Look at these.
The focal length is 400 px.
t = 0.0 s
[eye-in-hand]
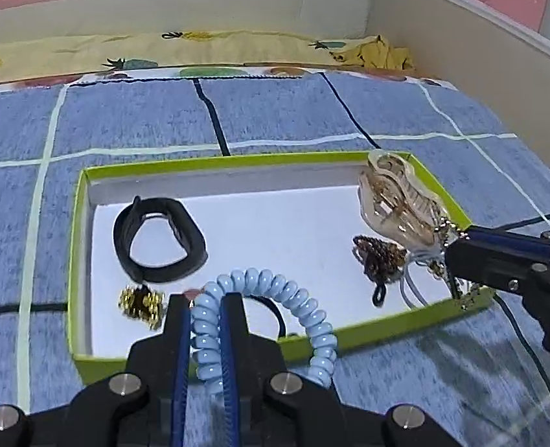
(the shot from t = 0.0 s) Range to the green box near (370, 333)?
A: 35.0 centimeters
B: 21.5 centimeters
B

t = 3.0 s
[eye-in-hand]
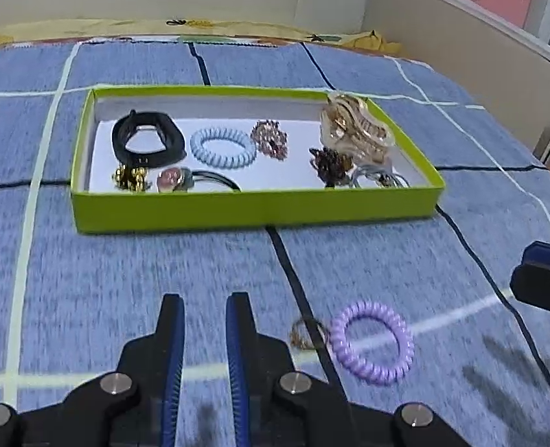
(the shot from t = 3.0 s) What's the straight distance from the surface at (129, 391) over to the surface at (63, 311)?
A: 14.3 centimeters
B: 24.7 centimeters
A

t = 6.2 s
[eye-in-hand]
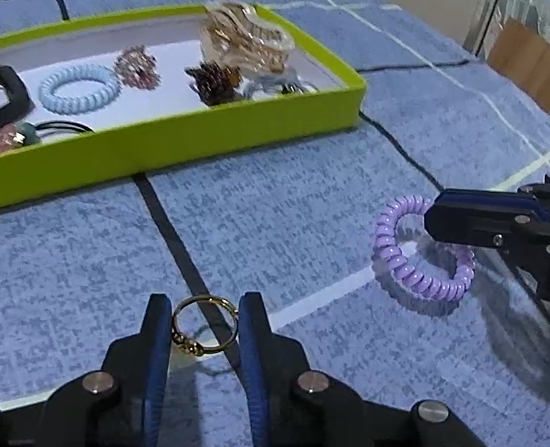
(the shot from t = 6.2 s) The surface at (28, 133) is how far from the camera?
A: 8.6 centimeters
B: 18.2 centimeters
B

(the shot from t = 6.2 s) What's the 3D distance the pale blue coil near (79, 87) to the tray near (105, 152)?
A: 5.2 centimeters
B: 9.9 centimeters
B

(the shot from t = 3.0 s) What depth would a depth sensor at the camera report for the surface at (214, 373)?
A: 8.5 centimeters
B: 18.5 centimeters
B

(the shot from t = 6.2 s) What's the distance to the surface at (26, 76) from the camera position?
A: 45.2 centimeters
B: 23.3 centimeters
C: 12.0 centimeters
B

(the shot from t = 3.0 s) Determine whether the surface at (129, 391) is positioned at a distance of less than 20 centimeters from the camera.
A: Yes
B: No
A

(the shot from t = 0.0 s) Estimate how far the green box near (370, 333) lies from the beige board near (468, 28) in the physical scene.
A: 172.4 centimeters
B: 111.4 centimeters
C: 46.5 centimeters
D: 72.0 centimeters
B

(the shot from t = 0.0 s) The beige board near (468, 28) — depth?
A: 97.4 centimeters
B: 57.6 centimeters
A

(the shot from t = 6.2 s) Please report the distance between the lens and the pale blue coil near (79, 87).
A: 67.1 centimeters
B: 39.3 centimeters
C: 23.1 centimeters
C

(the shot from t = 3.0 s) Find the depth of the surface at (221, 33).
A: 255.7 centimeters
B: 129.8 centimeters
B

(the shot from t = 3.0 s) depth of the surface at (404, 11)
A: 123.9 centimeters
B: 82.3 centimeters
A

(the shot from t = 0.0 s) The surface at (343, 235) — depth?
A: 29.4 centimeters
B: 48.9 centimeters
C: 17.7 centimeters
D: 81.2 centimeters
A

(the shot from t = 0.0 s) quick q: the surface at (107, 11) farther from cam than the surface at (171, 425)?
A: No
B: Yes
B

